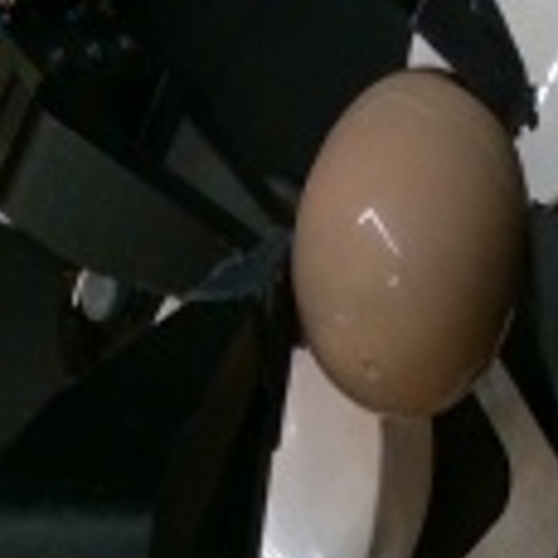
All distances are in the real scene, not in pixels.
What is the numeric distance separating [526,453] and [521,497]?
0.041ft

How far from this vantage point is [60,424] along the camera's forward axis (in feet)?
0.29

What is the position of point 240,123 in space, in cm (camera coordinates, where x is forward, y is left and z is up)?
(44.7, 2.2, 6.8)

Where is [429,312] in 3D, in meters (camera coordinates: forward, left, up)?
(0.122, -0.024, -0.004)

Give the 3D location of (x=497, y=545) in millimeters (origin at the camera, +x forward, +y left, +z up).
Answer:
(295, -84, -77)

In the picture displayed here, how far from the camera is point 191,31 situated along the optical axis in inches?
19.09

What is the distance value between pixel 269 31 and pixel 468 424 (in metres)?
0.22

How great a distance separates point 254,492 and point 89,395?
0.04m

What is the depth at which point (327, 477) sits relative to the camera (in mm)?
344

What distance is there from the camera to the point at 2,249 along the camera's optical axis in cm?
57.4

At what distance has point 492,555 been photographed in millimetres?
296

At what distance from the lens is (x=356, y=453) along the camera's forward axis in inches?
13.25

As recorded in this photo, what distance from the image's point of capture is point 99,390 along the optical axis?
9.4 centimetres

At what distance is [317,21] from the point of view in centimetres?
42.1

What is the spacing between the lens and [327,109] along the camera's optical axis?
40.8 centimetres

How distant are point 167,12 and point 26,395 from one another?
8.26 inches

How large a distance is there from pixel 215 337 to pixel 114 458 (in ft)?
0.08
